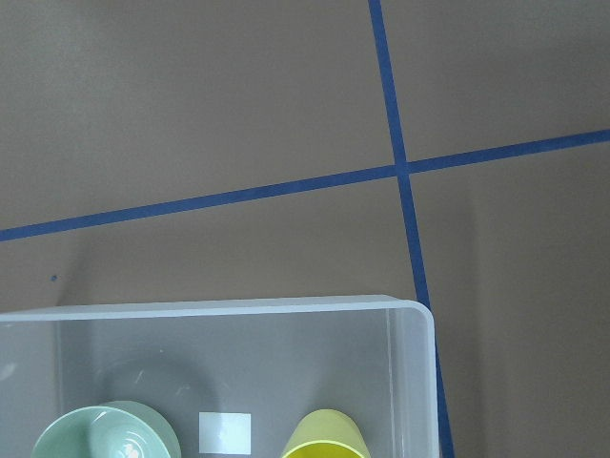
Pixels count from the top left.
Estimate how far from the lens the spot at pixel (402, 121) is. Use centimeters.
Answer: 37.2
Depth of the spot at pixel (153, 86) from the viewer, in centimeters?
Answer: 38.6
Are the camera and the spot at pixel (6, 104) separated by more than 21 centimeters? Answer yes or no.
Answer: yes
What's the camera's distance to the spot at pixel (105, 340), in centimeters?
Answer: 38.6
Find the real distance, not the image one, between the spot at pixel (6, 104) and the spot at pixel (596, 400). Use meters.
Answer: 0.565
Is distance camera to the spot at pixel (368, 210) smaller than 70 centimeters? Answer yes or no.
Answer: yes
